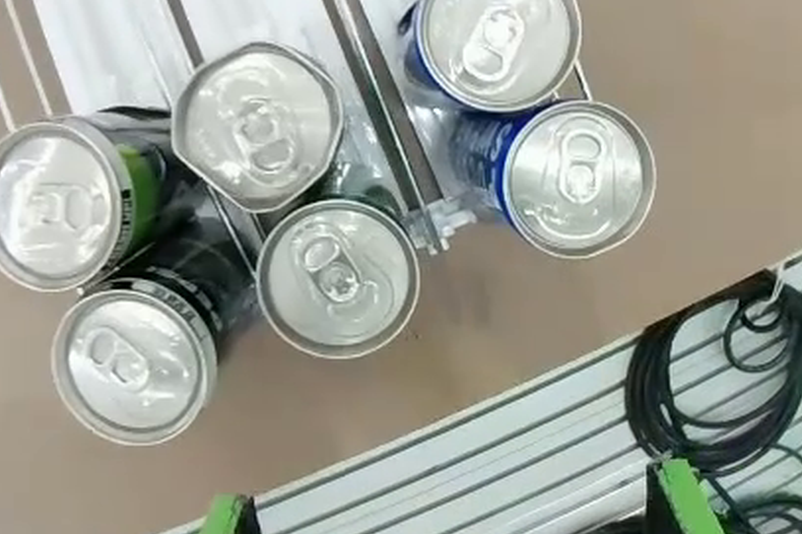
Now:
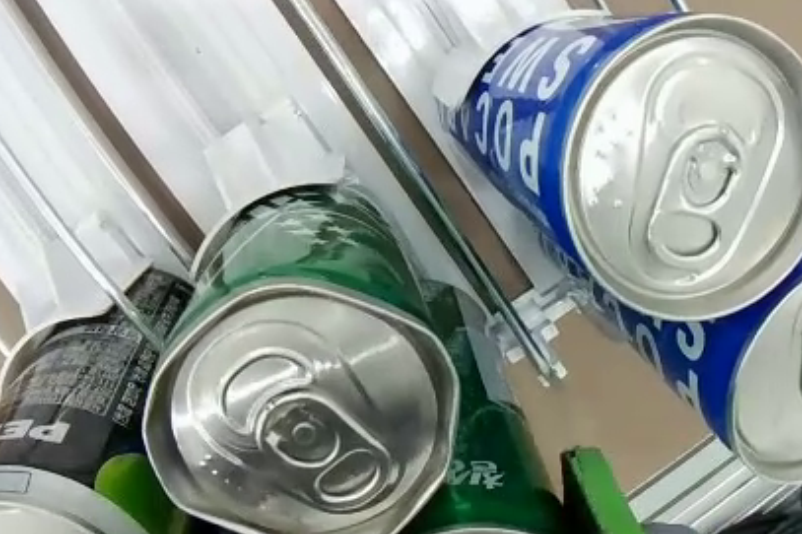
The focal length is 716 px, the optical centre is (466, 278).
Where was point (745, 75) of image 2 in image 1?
out of view
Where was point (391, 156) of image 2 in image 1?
[355, 64]
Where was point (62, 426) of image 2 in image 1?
[114, 121]
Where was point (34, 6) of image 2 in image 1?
out of view
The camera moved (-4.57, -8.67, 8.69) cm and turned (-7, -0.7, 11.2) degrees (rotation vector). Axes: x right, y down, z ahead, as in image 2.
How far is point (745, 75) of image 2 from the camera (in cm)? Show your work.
Match in image 1: out of view, so can't triangulate
Depth ≈ 10.6 cm
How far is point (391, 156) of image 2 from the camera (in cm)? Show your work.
Match in image 1: (355, 64)
Lens distortion: small
Corrected for the turn = (355, 64) rotated by (7, 0.7, -11.2) degrees = (309, -8)
Parallax in y = -8 - 156 = -164 px
Pixels from centre = -8 - 278 = -286 px
Depth = (focal length * move down - pixels from centre * move ahead) / parallax = (716 * (-8.67) - (-286) * 8.69) / (-164) = (-6207.72 - (-2485.34)) / (-164) = -3722.38 / (-164) = 22.7 cm
